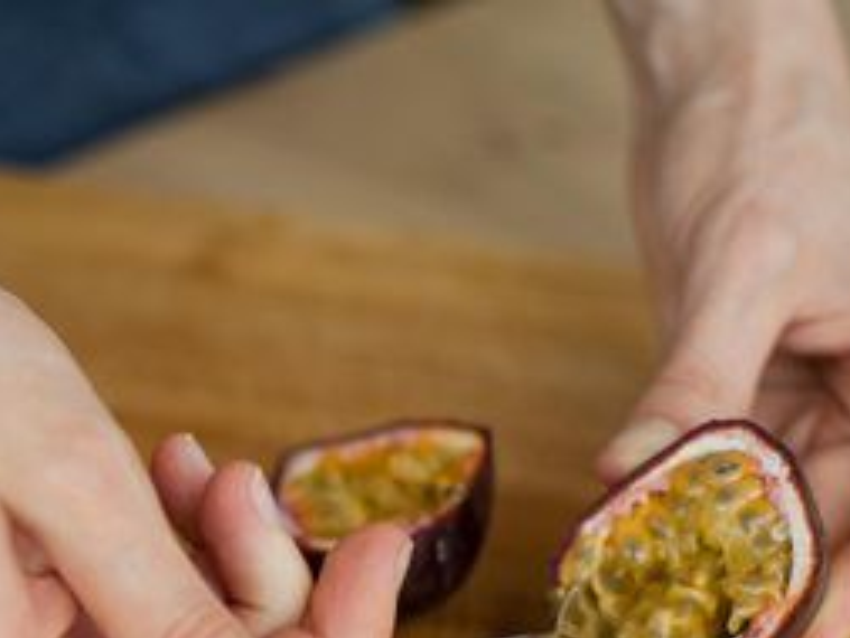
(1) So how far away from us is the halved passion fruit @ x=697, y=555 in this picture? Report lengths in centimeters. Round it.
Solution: 57
